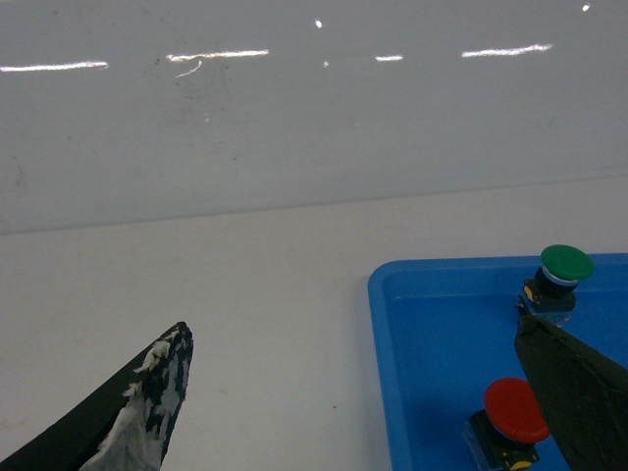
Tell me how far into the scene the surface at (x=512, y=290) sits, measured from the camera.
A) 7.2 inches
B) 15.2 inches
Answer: B
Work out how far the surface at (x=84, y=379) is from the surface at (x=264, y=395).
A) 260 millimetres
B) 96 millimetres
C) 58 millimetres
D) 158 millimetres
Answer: D
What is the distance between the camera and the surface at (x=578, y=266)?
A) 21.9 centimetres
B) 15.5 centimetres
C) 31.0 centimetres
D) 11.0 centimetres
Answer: C
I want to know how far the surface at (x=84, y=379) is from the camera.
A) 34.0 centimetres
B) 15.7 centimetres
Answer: A
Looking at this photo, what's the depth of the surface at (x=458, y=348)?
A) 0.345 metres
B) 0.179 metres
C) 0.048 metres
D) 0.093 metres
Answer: A
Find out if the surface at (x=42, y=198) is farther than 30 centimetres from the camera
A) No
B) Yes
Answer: B
